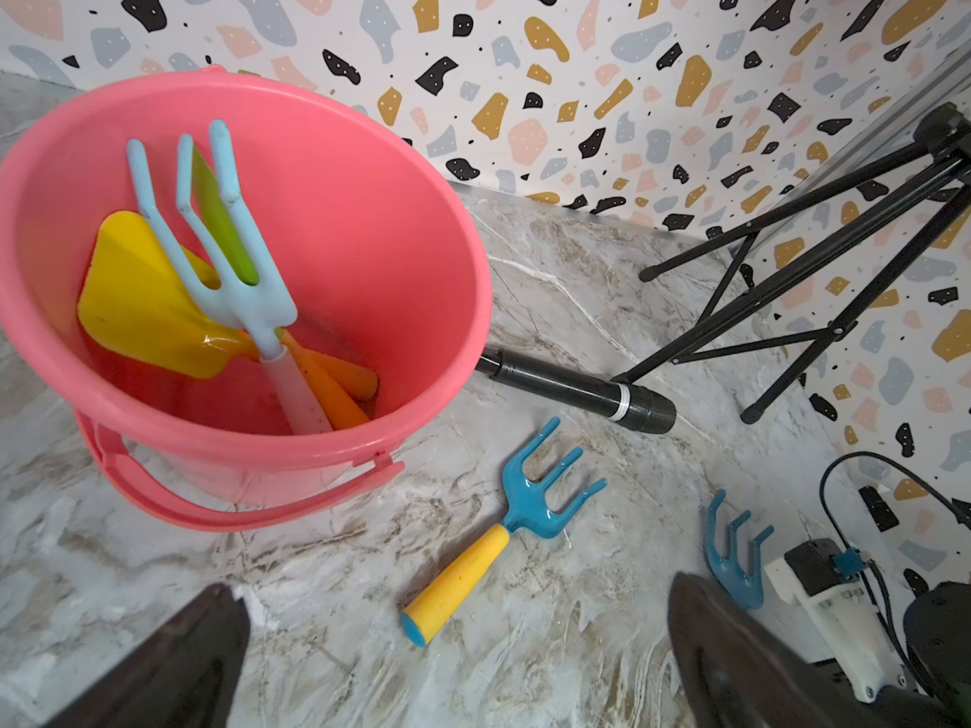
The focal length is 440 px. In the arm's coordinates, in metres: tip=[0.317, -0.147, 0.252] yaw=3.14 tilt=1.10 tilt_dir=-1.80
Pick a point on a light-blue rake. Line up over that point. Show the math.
Light-blue rake: at (260, 305)
Spot straight below the gripper: (309, 644)
Offset right in the image ≈ -0.068 m
Offset up in the image ≈ 0.146 m
Image right, in the arm's axes = (cos(yaw), sin(yaw)) = (cos(3.14), sin(3.14)) = (-1.000, 0.002)
Image up, in the arm's axes = (-sin(yaw), cos(yaw)) = (-0.002, -1.000)
Move = offset right * image right + offset up * image up = -0.068 * (-1.000, 0.002) + 0.146 * (-0.002, -1.000) = (0.068, -0.146) m
Goal = tip + move = (0.317, -0.147) + (0.068, -0.146) = (0.385, -0.293) m
Distance to move = sqrt(0.068^2 + (-0.146)^2) = 0.161 m
Lined up before moving (within 0.02 m)? 0.161 >= 0.02, so no
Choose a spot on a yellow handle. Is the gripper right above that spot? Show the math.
Yellow handle: at (489, 536)
Spot straight below the gripper: (309, 644)
Offset right in the image ≈ 0.123 m
Offset up in the image ≈ 0.068 m
Image right, in the arm's axes = (cos(yaw), sin(yaw)) = (cos(3.14), sin(3.14)) = (-1.000, 0.002)
Image up, in the arm's axes = (-sin(yaw), cos(yaw)) = (-0.002, -1.000)
Move = offset right * image right + offset up * image up = 0.123 * (-1.000, 0.002) + 0.068 * (-0.002, -1.000) = (-0.123, -0.068) m
Goal = tip + move = (0.317, -0.147) + (-0.123, -0.068) = (0.194, -0.215) m
Distance to move = sqrt((-0.123)^2 + (-0.068)^2) = 0.141 m
Lined up (within 0.02 m)? 0.141 >= 0.02, so no
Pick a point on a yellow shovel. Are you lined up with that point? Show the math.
Yellow shovel: at (138, 305)
Spot straight below the gripper: (309, 644)
Offset right in the image ≈ -0.124 m
Offset up in the image ≈ 0.136 m
Image right, in the arm's axes = (cos(yaw), sin(yaw)) = (cos(3.14), sin(3.14)) = (-1.000, 0.002)
Image up, in the arm's axes = (-sin(yaw), cos(yaw)) = (-0.002, -1.000)
Move = offset right * image right + offset up * image up = -0.124 * (-1.000, 0.002) + 0.136 * (-0.002, -1.000) = (0.124, -0.136) m
Goal = tip + move = (0.317, -0.147) + (0.124, -0.136) = (0.441, -0.283) m
Distance to move = sqrt(0.124^2 + (-0.136)^2) = 0.184 m
Lined up (within 0.02 m)? 0.184 >= 0.02, so no
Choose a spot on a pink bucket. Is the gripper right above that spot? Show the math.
Pink bucket: at (246, 80)
Spot straight below the gripper: (309, 644)
Offset right in the image ≈ -0.099 m
Offset up in the image ≈ 0.239 m
Image right, in the arm's axes = (cos(yaw), sin(yaw)) = (cos(3.14), sin(3.14)) = (-1.000, 0.002)
Image up, in the arm's axes = (-sin(yaw), cos(yaw)) = (-0.002, -1.000)
Move = offset right * image right + offset up * image up = -0.099 * (-1.000, 0.002) + 0.239 * (-0.002, -1.000) = (0.099, -0.239) m
Goal = tip + move = (0.317, -0.147) + (0.099, -0.239) = (0.416, -0.386) m
Distance to move = sqrt(0.099^2 + (-0.239)^2) = 0.259 m
Lined up (within 0.02 m)? 0.259 >= 0.02, so no
